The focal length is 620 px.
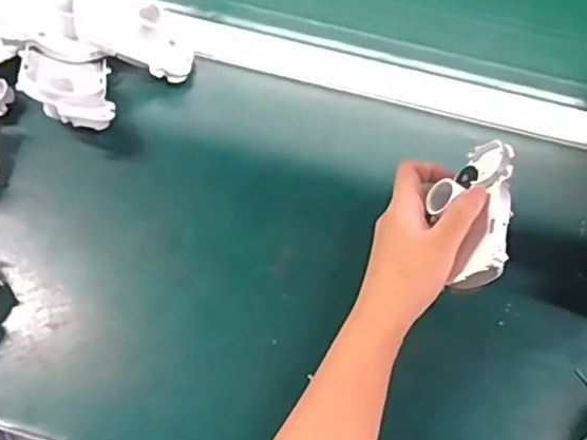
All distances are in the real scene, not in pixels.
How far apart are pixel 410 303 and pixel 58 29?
38.3cm

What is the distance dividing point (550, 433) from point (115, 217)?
0.364 m

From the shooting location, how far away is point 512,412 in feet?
1.331

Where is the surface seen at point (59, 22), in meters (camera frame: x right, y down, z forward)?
(-0.196, -0.165, 0.558)

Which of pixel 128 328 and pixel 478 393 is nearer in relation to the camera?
pixel 478 393

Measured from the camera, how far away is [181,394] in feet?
1.444

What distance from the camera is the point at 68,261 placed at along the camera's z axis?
49.4cm

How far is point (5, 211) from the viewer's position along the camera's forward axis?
20.23 inches

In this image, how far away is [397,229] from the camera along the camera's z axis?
1.357 feet

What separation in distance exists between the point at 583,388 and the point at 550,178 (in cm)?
17.9

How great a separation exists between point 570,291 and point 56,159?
0.424 meters

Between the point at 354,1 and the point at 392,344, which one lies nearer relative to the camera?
the point at 392,344

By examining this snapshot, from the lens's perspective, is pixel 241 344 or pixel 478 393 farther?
pixel 241 344

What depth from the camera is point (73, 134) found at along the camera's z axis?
1.777ft

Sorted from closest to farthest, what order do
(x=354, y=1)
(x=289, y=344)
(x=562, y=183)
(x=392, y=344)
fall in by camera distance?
(x=392, y=344) → (x=289, y=344) → (x=562, y=183) → (x=354, y=1)

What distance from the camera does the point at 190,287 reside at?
48.2 centimetres

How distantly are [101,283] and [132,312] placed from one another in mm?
34

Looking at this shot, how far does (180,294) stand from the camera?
18.89 inches

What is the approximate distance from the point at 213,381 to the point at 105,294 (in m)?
0.108

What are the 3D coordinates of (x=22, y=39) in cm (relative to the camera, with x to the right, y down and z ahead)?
(-22.9, -15.3, 56.7)

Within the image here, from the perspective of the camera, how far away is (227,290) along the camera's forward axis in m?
0.478

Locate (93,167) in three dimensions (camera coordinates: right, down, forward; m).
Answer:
(-0.163, -0.042, 0.532)

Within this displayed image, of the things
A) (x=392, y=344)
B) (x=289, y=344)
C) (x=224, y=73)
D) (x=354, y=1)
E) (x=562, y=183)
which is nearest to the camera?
(x=392, y=344)
